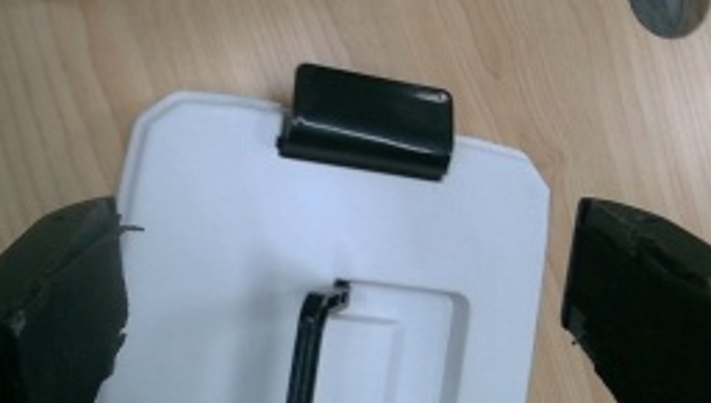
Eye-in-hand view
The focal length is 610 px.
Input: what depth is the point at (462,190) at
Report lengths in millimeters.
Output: Roughly 253 millimetres from the viewpoint.
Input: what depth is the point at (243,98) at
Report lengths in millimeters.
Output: Roughly 235 millimetres from the viewpoint.
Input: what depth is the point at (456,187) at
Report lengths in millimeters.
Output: Roughly 252 millimetres from the viewpoint.
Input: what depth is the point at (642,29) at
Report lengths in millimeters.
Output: Roughly 311 millimetres from the viewpoint.
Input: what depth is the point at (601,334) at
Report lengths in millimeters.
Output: Roughly 90 millimetres from the viewpoint.
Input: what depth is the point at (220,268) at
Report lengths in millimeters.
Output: Roughly 225 millimetres from the viewpoint.
